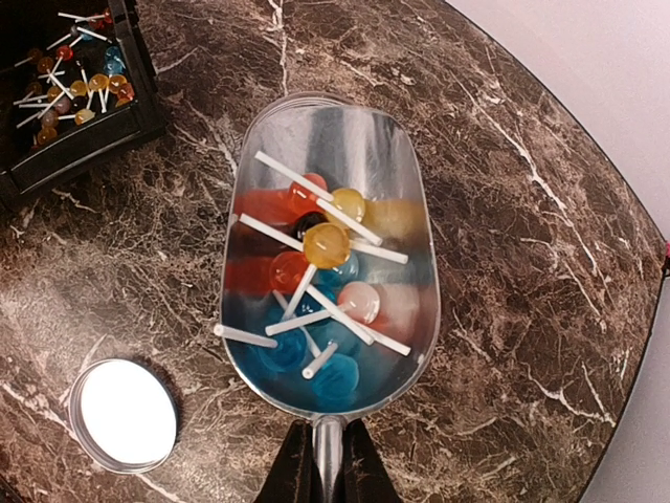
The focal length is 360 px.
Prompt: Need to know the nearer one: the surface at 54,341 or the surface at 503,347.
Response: surface at 54,341

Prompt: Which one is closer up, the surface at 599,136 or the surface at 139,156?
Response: surface at 139,156

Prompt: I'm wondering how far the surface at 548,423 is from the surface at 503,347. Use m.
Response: 0.106

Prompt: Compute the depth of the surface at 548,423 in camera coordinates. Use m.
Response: 0.281

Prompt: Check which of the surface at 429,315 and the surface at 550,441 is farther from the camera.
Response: surface at 550,441

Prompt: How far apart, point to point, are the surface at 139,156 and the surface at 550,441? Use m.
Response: 0.465

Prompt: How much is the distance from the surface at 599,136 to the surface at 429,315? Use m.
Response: 0.495

